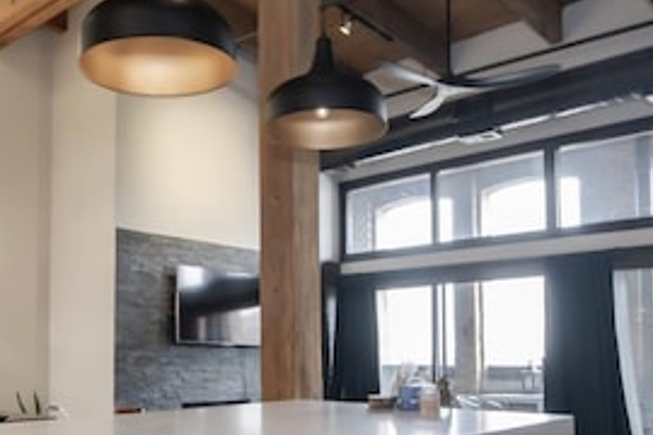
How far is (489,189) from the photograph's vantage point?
7661 millimetres

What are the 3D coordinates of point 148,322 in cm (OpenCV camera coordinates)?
(-166, 99, 622)

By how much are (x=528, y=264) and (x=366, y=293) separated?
211 centimetres

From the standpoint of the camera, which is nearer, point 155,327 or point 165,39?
point 165,39

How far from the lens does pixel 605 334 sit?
6406 millimetres

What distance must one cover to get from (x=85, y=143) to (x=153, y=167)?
0.65m

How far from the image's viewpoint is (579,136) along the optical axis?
695cm

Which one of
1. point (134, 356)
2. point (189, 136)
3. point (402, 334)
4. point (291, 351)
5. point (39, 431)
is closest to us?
point (39, 431)

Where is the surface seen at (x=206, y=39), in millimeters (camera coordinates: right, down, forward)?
(-351, -495, 2062)

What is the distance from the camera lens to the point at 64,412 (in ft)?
19.2

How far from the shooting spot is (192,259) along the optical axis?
677 cm

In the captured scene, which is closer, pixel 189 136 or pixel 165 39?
pixel 165 39

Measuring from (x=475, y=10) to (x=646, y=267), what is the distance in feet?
9.22

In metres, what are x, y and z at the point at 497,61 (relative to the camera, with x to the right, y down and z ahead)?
(1.59, -1.42, 6.93)

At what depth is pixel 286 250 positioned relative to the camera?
10.9 ft

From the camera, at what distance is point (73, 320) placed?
6126 millimetres

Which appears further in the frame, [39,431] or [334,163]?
[334,163]

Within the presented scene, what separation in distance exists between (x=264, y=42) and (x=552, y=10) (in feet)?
12.5

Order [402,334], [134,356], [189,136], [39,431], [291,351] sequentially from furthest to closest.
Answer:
[402,334]
[189,136]
[134,356]
[291,351]
[39,431]

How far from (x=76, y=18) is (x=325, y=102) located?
17.0ft

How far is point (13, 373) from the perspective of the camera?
5.89 meters

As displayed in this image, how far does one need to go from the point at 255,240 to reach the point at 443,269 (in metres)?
2.11

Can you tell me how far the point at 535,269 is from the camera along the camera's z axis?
23.1 feet
